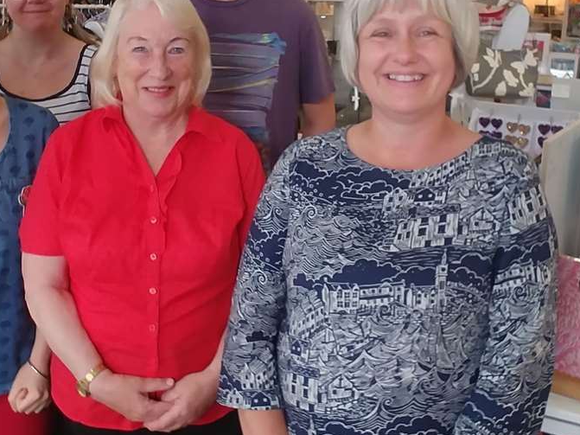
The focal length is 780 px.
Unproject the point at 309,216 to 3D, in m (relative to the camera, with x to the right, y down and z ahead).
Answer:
(0.03, -0.01, 1.19)

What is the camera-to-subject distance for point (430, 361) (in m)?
1.17

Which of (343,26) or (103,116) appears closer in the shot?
(343,26)

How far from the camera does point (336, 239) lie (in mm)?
1172

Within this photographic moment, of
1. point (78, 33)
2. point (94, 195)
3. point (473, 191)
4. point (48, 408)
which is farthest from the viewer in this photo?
point (78, 33)

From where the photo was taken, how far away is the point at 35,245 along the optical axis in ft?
4.71

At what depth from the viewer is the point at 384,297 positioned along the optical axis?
1.16 meters

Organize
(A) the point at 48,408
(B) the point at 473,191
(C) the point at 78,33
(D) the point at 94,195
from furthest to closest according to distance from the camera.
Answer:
1. (C) the point at 78,33
2. (A) the point at 48,408
3. (D) the point at 94,195
4. (B) the point at 473,191

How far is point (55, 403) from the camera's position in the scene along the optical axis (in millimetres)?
1599

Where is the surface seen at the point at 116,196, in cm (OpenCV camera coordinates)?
(-31, -4, 139)

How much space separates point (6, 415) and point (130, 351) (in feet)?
1.15

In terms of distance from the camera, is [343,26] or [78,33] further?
[78,33]

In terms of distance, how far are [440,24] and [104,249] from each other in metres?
0.70

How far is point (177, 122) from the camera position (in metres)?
1.44

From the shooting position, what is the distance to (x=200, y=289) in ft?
4.69

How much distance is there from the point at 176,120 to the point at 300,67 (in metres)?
0.58

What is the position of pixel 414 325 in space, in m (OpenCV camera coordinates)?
(0.18, 0.15, 1.16)

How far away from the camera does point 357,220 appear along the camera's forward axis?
117 centimetres

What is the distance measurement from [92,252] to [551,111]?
3.91ft

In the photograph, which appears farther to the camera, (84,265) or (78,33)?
(78,33)

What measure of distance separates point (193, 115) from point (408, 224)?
0.51 meters

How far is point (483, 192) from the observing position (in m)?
1.13

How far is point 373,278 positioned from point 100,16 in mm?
2741
